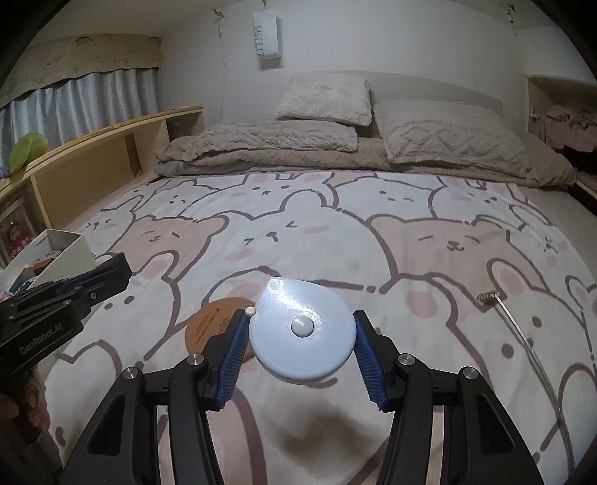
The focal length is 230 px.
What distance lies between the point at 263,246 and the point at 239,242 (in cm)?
5.3

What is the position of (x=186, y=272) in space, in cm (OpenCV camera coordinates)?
(-18.3, 2.5, 33.8)

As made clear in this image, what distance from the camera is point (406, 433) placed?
4.3 centimetres

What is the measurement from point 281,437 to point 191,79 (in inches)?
61.20

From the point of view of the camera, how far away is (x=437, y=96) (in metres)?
0.793

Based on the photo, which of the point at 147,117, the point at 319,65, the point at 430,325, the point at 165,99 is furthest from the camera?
the point at 165,99

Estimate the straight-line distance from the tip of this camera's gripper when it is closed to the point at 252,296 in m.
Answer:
0.164

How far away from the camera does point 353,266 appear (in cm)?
31.2

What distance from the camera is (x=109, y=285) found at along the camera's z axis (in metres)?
0.124

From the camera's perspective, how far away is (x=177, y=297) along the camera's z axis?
0.953 feet

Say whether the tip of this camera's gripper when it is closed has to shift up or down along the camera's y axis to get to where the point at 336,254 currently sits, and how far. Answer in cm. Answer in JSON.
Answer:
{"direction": "up", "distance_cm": 4.0}

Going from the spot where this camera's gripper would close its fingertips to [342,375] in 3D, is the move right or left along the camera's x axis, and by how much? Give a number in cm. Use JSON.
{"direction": "right", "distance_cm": 3.6}

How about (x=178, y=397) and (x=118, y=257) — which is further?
(x=118, y=257)

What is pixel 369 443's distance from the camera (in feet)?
0.418

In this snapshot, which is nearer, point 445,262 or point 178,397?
point 178,397

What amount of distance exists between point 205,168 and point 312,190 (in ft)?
1.633

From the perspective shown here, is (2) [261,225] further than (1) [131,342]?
Yes

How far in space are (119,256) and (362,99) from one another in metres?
0.961

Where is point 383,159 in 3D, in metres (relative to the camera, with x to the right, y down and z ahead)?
(0.274, -0.325, 0.684)

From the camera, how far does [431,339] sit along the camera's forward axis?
0.654 ft

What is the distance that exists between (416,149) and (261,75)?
2.864ft

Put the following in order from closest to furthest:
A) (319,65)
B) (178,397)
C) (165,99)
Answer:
1. (178,397)
2. (319,65)
3. (165,99)

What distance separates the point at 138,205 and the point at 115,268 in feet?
2.084

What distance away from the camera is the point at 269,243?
37.9cm

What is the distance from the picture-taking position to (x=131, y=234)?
46.5cm

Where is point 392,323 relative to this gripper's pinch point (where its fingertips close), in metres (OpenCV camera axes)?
(0.096, 0.035, 0.096)

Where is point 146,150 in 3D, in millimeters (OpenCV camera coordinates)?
(-790, -545, 890)
